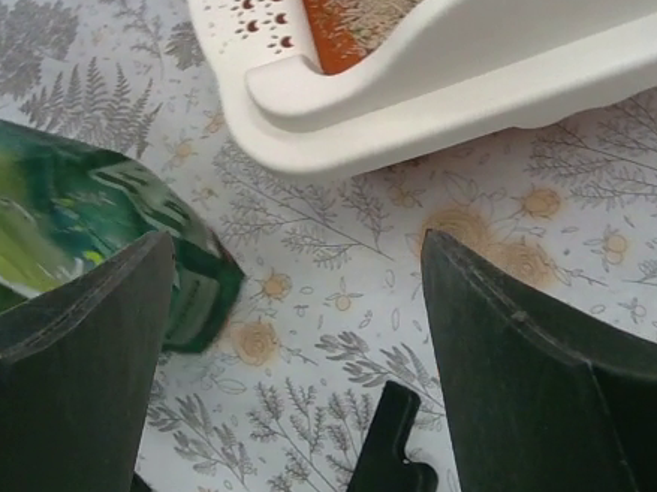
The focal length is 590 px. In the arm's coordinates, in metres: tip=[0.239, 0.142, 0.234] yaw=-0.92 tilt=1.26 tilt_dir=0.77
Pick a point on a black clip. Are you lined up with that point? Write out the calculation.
Black clip: at (389, 488)
Where the gripper would land if lowered straight down: (441, 327)
Error right in the image ≈ -0.033 m
Error up in the image ≈ -0.085 m
Image right, in the arm's axes = (cos(yaw), sin(yaw)) = (cos(-0.92), sin(-0.92)) = (0.606, -0.796)
Image up, in the arm's axes = (-sin(yaw), cos(yaw)) = (0.796, 0.606)
Move = error right · image right + error up · image up = -0.033 · (0.606, -0.796) + (-0.085) · (0.796, 0.606) = (-0.088, -0.025) m
New position = tip + move = (0.239, 0.142) + (-0.088, -0.025) = (0.151, 0.117) m
Distance to move = √((-0.088)² + (-0.025)²) = 0.091 m
Lined up (within 0.02 m)? 0.091 ≥ 0.02, so no
